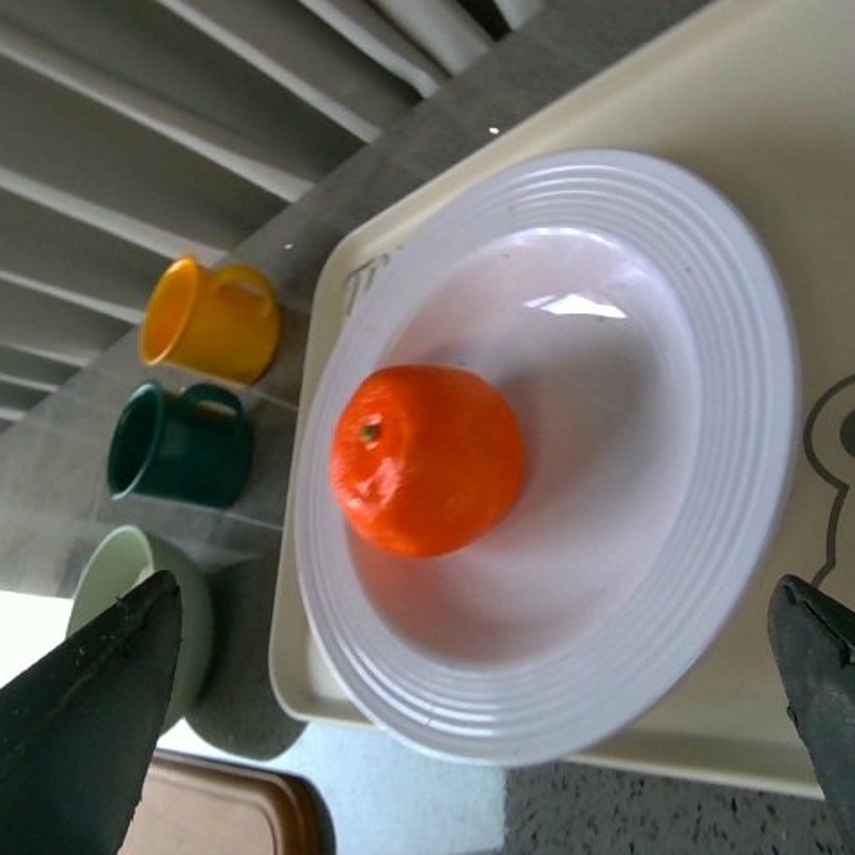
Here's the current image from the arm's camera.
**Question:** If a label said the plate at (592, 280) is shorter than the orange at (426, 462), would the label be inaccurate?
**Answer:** Yes

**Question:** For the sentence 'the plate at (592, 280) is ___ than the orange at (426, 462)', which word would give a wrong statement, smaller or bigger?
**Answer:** Smaller

